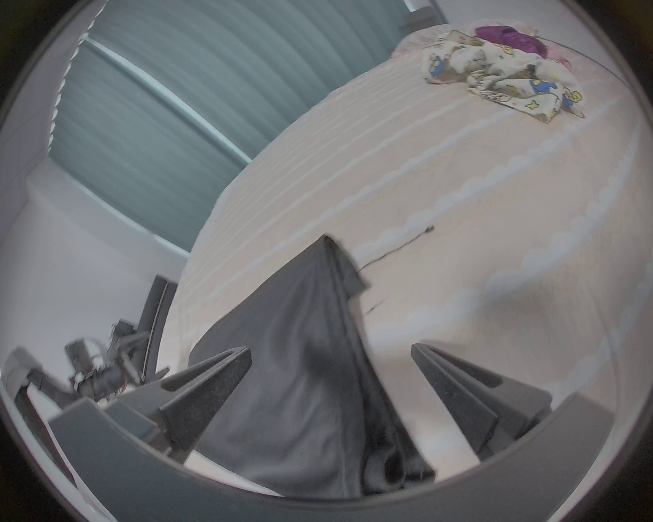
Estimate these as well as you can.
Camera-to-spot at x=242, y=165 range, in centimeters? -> 129 cm
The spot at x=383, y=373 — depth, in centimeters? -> 10 cm
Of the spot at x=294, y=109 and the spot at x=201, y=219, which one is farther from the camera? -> The spot at x=201, y=219
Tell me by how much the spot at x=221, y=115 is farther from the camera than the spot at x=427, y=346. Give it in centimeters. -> 85 cm
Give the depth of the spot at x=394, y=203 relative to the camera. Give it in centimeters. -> 16 cm
